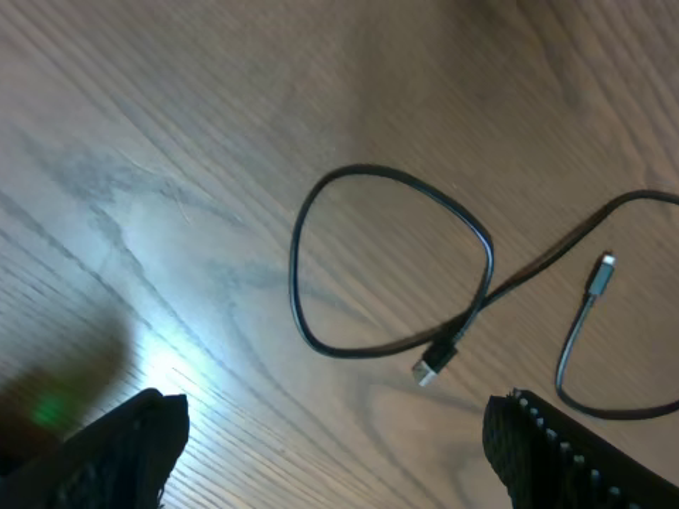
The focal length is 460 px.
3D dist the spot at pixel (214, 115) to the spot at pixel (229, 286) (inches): 3.9
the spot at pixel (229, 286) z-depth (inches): 10.9
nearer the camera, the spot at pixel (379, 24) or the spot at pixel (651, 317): spot at pixel (379, 24)
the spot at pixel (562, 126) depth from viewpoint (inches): 11.2
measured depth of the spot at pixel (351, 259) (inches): 11.2
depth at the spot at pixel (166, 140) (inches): 10.0
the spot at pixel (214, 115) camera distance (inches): 10.0
